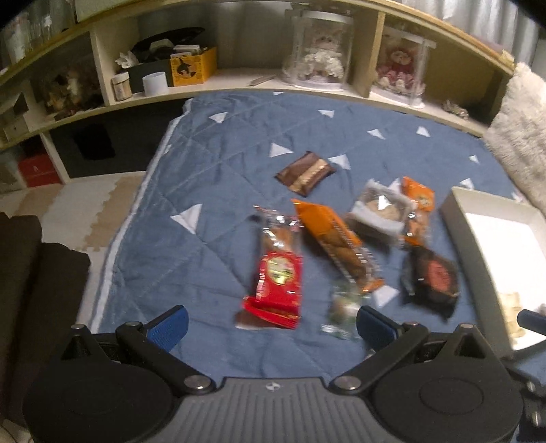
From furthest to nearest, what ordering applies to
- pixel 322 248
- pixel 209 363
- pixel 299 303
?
1. pixel 322 248
2. pixel 299 303
3. pixel 209 363

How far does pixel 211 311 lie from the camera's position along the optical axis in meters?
0.231

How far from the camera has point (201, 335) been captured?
21.6 centimetres

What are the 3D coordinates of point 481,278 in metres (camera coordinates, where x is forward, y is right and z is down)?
(0.255, 0.281, 0.040)

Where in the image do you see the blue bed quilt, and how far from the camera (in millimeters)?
(212, 190), 320 millimeters

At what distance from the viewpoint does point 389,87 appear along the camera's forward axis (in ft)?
1.769

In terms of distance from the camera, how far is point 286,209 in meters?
0.319

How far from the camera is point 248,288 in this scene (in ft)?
0.832

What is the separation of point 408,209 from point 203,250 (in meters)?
0.260

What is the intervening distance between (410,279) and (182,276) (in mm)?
248

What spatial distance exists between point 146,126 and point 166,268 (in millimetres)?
573

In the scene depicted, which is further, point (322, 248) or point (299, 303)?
point (322, 248)

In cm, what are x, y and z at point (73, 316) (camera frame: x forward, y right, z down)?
(34.0, -35.3, 11.9)

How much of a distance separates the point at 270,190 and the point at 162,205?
0.470ft

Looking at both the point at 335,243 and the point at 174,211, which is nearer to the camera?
the point at 335,243

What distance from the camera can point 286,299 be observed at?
0.232 meters

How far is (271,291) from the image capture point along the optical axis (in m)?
0.229

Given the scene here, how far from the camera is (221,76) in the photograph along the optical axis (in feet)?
1.978
